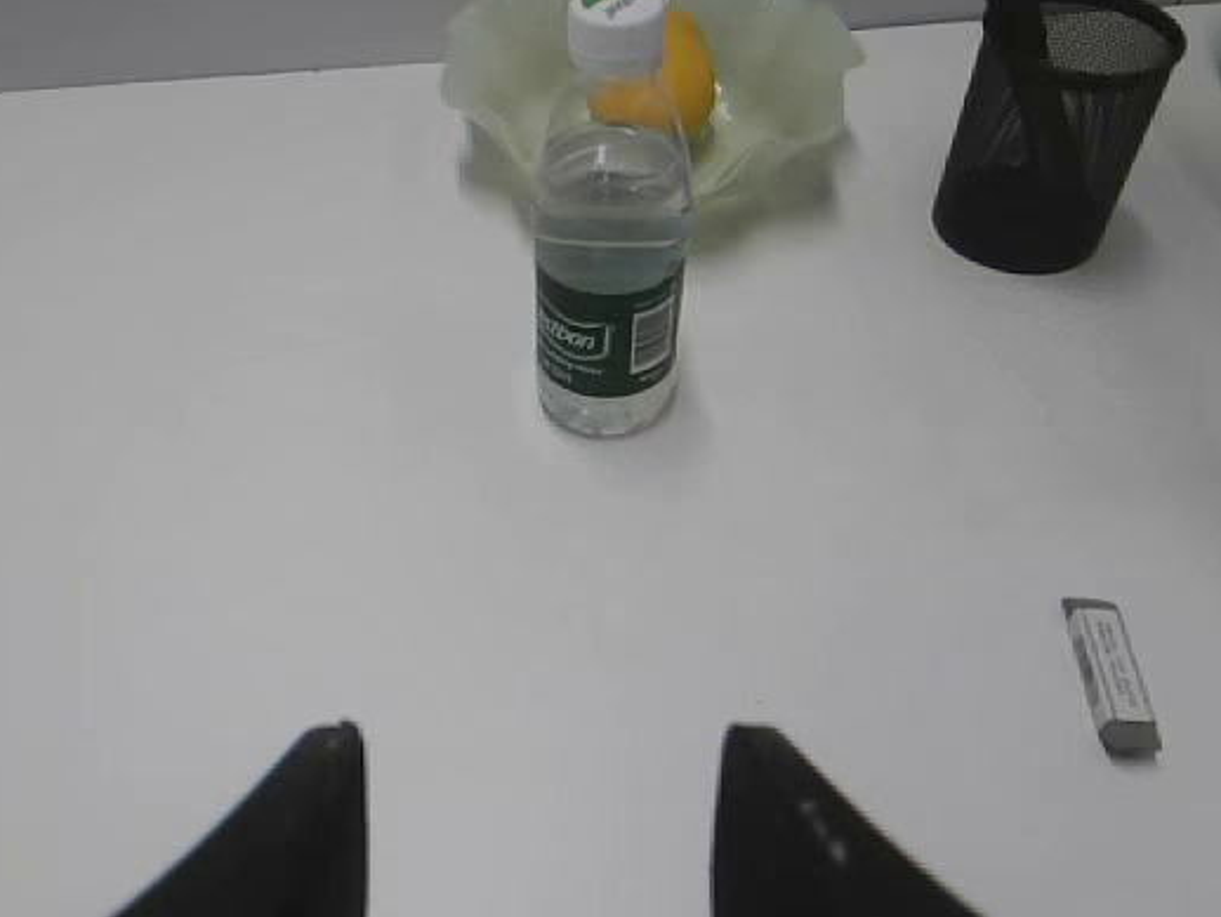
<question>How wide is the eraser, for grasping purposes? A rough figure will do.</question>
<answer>approximately 0.02 metres</answer>
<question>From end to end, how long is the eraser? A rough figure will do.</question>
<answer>approximately 0.06 metres</answer>
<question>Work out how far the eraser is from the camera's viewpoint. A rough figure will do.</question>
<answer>approximately 0.41 metres</answer>
